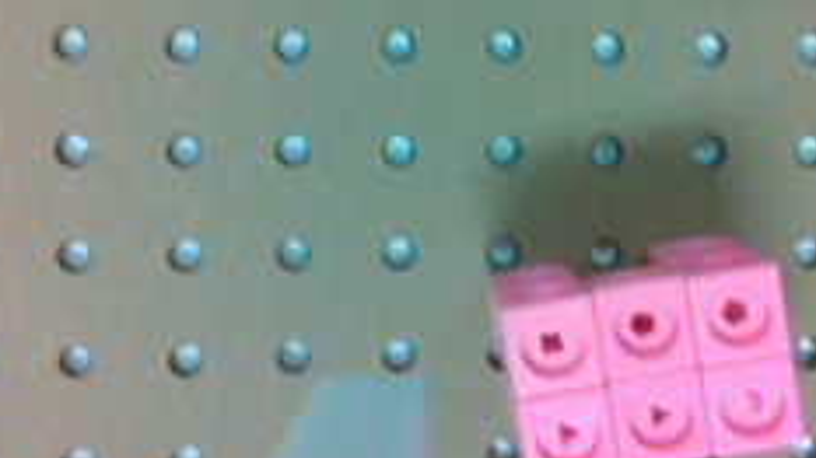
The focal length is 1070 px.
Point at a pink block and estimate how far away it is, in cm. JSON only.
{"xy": [660, 421], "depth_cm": 22.5}
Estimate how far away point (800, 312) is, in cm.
26.5
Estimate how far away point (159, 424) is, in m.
0.26
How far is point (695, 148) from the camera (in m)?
0.26
